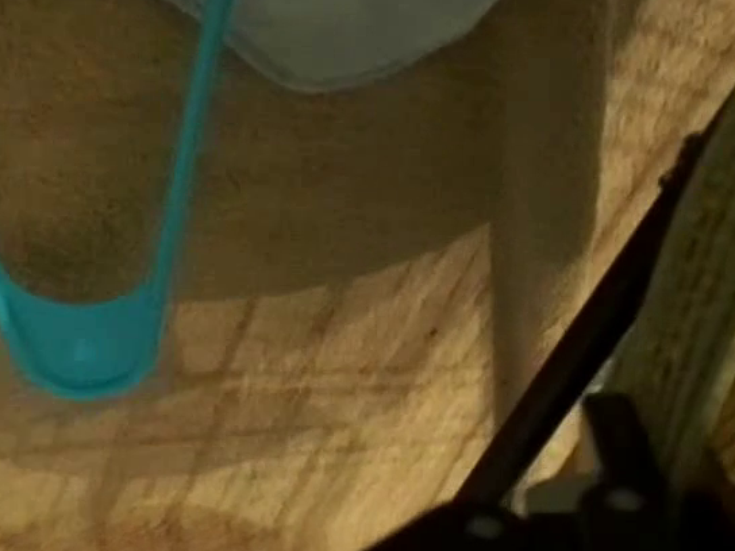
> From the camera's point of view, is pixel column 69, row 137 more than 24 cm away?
yes
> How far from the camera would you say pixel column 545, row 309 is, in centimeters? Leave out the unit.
47
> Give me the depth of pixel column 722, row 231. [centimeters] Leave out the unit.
14
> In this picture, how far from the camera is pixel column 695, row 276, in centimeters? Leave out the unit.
14
